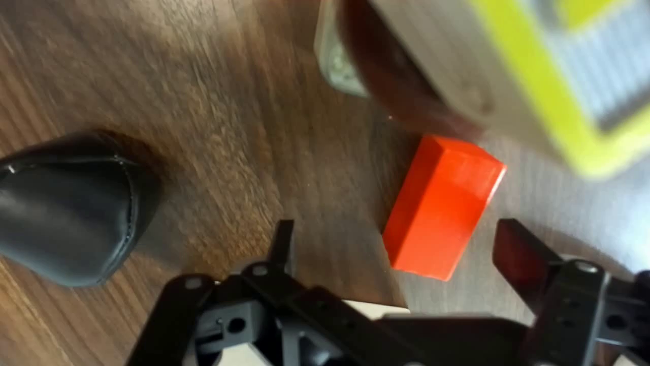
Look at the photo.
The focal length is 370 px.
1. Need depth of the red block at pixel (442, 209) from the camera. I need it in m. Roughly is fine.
0.16
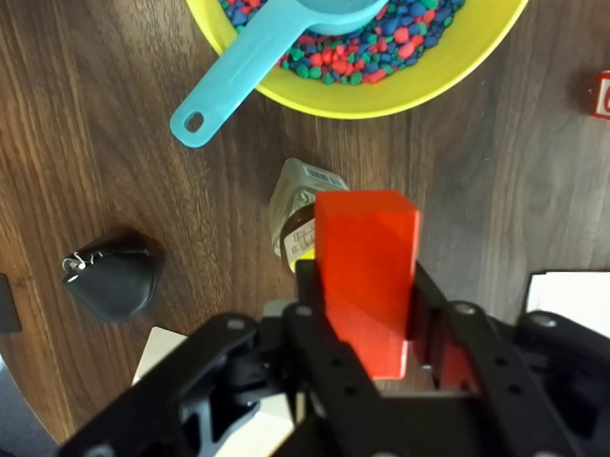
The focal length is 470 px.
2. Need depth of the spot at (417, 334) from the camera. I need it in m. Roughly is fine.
0.15
